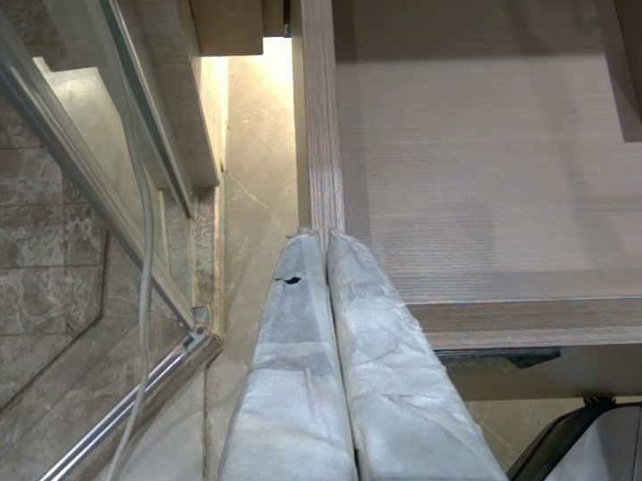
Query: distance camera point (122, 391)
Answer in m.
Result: 0.567 m
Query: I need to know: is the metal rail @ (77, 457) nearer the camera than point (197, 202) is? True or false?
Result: true
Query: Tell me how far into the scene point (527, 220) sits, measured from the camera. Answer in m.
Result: 0.434 m
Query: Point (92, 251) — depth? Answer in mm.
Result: 641 mm
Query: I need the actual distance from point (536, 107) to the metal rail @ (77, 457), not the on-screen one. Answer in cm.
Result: 52.2 cm
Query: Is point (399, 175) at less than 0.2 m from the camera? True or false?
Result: false
